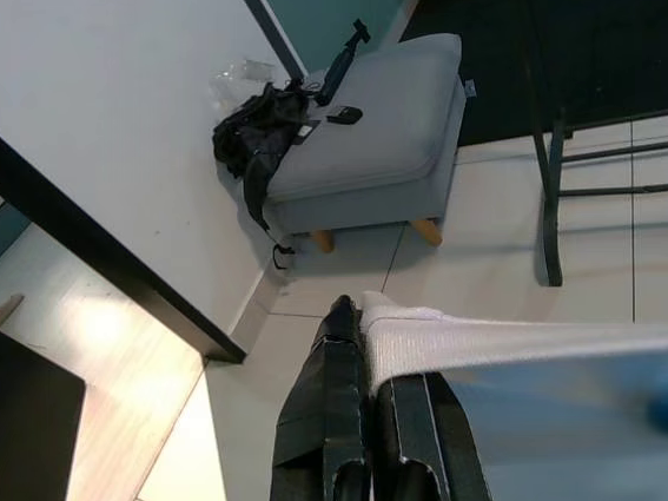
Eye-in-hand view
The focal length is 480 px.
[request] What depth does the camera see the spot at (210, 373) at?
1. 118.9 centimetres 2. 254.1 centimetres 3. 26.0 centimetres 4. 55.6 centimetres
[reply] 1
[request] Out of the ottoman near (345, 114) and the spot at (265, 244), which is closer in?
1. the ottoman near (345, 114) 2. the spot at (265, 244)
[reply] 1
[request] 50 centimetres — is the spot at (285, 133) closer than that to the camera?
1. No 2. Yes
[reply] 1
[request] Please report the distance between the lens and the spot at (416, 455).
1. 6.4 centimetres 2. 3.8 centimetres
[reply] 1
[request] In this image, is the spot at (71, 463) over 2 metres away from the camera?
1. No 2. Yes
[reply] 1
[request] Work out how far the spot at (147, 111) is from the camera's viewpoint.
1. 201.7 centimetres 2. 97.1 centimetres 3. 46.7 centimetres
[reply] 2
